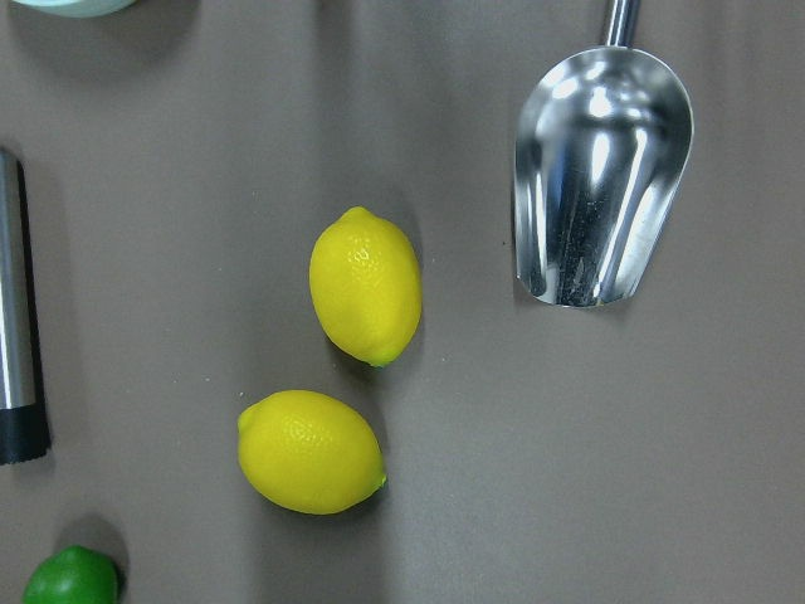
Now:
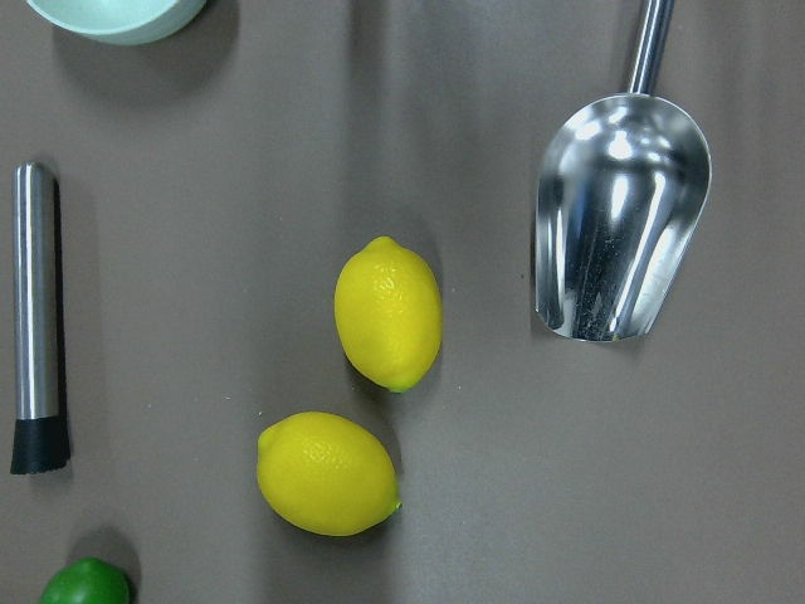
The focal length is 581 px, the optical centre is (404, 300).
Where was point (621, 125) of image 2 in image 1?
[600, 81]
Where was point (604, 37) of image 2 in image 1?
out of view
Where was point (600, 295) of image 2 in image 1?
[583, 259]
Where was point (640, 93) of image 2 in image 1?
[618, 46]
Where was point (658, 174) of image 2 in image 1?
[639, 131]
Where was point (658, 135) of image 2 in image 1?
[638, 90]
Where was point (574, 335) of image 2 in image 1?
[558, 301]
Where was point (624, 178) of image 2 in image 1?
[605, 137]
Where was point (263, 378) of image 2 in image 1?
[242, 358]
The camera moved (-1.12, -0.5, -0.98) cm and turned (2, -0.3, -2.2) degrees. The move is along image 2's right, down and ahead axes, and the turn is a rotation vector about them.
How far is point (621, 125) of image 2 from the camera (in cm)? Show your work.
Same point in image 1: (600, 81)
Lens distortion: small
Corrected for the turn = (600, 81) rotated by (-2, 0.3, 2.2) degrees = (609, 111)
Disparity in y = 111 - 125 = -14 px
Pixels from centre = 111 - 300 = -189 px
Depth = (focal length * move down - pixels from centre * move ahead) / disparity = (581 * (-0.5) - (-189) * (-0.98)) / (-14) = (-290.5 - 185.22) / (-14) = -475.72 / (-14) = 34.0 cm
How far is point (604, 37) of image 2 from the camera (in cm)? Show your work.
Same point in image 1: out of view, so can't triangulate
Estimated depth: about 38.0 cm
